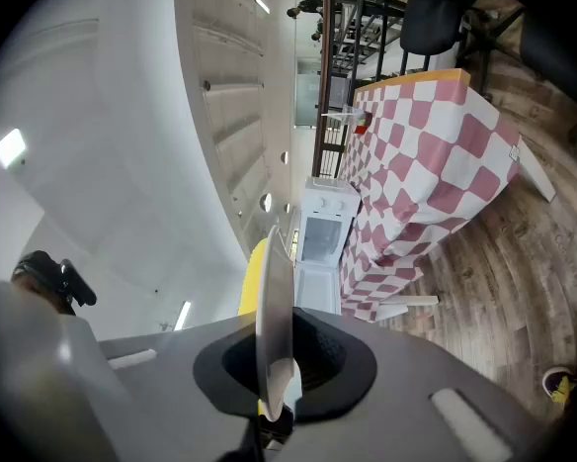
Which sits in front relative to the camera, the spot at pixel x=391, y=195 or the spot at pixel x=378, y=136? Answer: the spot at pixel x=391, y=195
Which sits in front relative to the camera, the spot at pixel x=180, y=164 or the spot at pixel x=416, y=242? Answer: the spot at pixel x=416, y=242
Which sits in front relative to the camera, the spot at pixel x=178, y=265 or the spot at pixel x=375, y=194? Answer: the spot at pixel x=375, y=194
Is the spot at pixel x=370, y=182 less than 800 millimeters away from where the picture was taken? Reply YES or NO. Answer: YES
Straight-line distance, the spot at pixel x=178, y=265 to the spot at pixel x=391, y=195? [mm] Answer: 3793 millimeters
